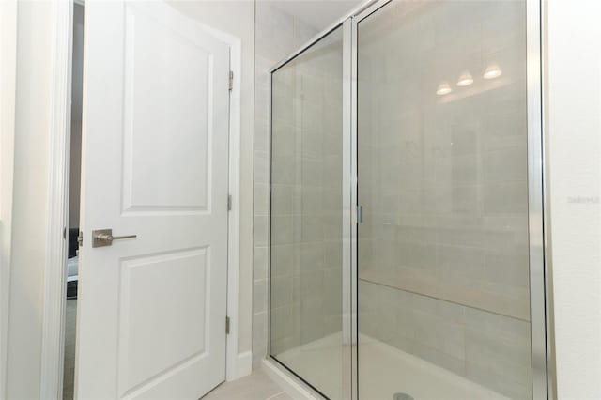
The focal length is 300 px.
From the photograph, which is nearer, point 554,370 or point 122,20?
point 554,370

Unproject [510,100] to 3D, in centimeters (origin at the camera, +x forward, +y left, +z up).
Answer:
(122, -86, 41)

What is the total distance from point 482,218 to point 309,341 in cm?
116

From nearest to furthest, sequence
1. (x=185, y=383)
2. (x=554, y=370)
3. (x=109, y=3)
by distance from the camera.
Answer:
1. (x=554, y=370)
2. (x=109, y=3)
3. (x=185, y=383)

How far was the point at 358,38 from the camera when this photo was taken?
60.5 inches

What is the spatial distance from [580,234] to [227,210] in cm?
153

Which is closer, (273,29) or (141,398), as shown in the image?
(141,398)

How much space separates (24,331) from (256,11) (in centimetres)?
207

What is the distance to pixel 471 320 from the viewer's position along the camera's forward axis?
1.53 meters

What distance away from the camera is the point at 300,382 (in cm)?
164

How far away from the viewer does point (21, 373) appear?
1178 mm

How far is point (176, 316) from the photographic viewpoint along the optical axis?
150 cm

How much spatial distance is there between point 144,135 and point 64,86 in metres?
0.35

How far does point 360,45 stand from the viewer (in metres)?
1.55

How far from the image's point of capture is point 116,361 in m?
1.27

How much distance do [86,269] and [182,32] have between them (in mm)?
1217

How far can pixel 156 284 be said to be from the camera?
1426mm

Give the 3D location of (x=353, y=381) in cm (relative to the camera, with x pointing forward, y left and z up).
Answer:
(146, -26, -89)

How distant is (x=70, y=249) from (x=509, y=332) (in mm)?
4431

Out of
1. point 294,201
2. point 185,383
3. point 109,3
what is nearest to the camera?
point 109,3

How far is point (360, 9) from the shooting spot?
147cm

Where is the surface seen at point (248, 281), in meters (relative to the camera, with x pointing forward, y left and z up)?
(1.86, 0.33, -0.51)
